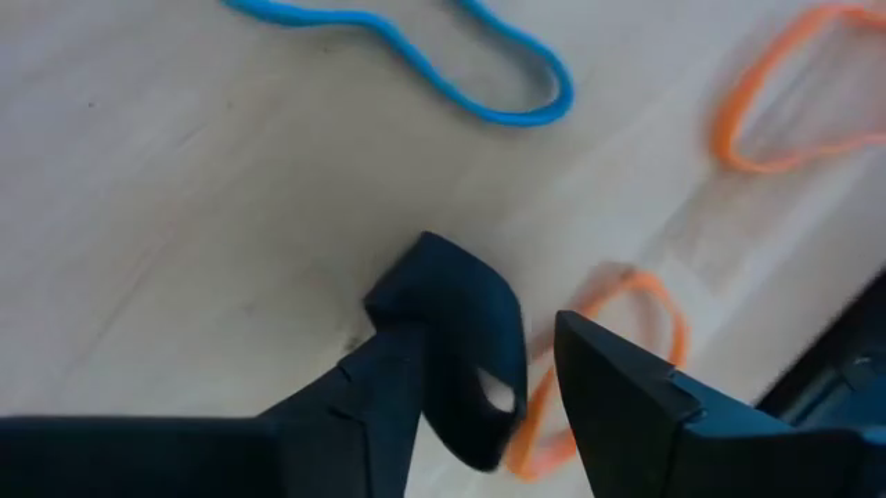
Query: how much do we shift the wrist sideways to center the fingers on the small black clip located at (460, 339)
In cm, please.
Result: left by 0.7
